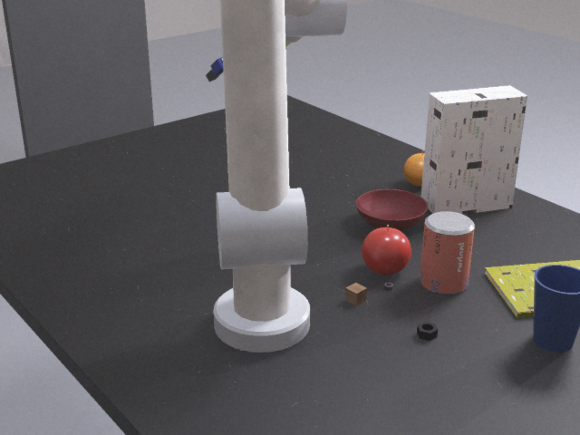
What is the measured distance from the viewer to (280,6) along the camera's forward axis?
1.024 m

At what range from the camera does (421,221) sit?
148.6 centimetres

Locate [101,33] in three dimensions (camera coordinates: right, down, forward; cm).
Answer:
(-70.4, -68.4, 308.3)

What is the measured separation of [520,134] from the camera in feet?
4.819

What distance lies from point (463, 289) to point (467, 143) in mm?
302

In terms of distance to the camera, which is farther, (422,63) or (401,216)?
(422,63)

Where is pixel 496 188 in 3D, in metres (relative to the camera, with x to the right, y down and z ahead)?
(0.375, -0.054, 1.505)

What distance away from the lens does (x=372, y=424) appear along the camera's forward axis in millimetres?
1001

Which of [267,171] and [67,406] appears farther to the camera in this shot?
[67,406]

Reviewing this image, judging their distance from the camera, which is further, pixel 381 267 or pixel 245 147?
pixel 381 267

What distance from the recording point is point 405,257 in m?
1.288

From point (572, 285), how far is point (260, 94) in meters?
0.507

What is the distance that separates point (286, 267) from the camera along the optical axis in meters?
1.123

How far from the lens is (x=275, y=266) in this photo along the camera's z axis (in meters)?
1.104

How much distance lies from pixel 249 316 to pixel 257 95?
0.308 metres

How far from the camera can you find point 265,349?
1.124 m

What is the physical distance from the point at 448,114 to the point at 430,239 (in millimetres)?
279
